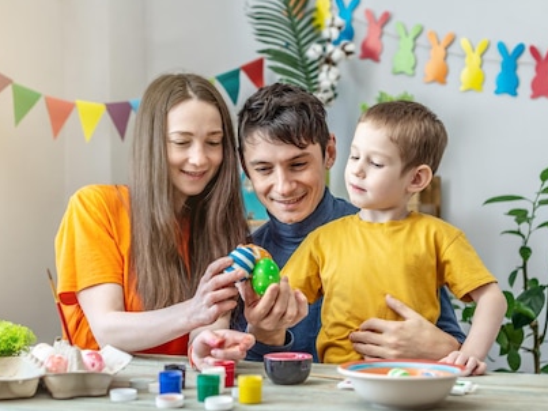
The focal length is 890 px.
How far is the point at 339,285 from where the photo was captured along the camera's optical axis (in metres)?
1.82

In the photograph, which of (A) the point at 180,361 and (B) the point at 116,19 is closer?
(A) the point at 180,361

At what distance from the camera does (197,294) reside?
5.50 ft

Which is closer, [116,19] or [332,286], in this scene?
[332,286]

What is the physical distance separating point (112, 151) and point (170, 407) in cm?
249

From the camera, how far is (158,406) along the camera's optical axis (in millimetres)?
1329

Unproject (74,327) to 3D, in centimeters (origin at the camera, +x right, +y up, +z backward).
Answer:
(-47, -28, -205)

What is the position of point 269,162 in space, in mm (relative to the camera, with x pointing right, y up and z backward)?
(-10, 100, -2070)

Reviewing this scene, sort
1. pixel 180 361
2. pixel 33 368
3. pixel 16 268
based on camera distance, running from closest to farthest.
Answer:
pixel 33 368 < pixel 180 361 < pixel 16 268

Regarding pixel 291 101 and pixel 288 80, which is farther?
pixel 288 80

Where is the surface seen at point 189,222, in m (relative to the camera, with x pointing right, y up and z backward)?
(-0.21, -0.04, -2.15)

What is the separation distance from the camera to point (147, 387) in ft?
4.83

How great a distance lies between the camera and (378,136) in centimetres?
182

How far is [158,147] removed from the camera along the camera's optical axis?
2.05 metres

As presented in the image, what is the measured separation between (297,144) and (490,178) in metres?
1.70

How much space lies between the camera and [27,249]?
3.43 meters

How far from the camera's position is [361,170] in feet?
6.01

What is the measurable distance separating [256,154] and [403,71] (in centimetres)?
172

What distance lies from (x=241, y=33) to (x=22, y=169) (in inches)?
44.9

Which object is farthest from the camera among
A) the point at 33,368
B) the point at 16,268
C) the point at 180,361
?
the point at 16,268

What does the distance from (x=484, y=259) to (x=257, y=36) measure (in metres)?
1.31

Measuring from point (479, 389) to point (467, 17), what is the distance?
2.42 m

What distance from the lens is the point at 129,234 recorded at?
201 centimetres
